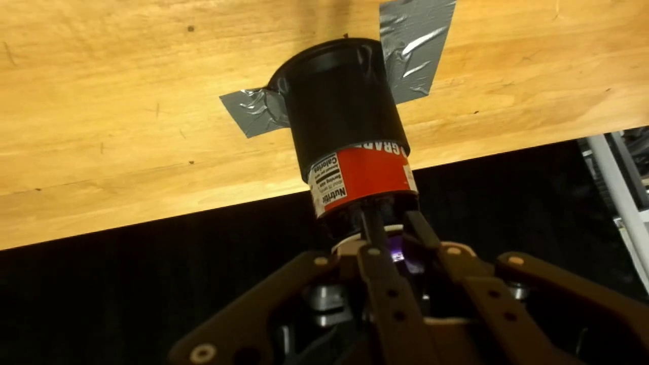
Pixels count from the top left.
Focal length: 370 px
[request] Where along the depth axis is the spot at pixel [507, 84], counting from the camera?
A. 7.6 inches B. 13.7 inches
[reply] B. 13.7 inches
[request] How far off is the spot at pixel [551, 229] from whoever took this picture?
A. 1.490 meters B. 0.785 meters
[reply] B. 0.785 meters
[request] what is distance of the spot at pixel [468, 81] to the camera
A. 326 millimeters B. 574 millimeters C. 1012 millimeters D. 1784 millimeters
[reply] A. 326 millimeters
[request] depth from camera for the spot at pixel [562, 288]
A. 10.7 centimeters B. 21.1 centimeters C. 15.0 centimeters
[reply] A. 10.7 centimeters
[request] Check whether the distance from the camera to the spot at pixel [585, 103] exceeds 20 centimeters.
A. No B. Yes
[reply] B. Yes
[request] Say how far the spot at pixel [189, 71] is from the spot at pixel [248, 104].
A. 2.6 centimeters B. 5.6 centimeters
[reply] B. 5.6 centimeters
